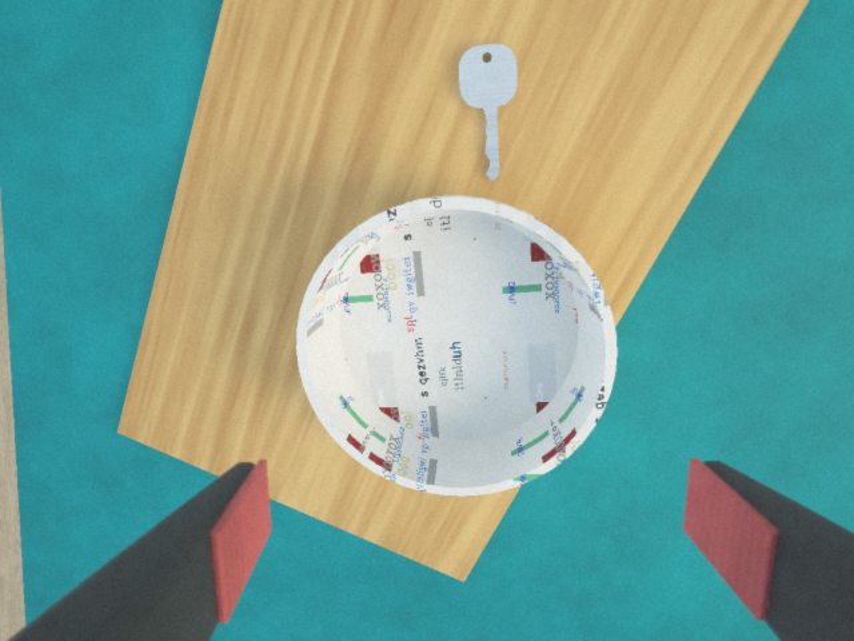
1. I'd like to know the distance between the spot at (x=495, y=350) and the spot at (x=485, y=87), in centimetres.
approx. 12 centimeters
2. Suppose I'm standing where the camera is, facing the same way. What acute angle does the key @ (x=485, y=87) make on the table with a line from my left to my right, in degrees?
approx. 85°
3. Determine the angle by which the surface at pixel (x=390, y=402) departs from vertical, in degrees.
approx. 90°
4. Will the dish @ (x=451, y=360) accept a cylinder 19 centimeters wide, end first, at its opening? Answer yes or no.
no
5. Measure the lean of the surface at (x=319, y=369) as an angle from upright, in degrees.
approx. 5°
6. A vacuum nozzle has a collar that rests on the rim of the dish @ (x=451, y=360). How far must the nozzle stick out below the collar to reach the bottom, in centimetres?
approx. 3 centimeters
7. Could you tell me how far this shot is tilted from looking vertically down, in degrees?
approx. 19°
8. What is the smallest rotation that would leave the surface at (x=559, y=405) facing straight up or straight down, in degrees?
approx. 70°
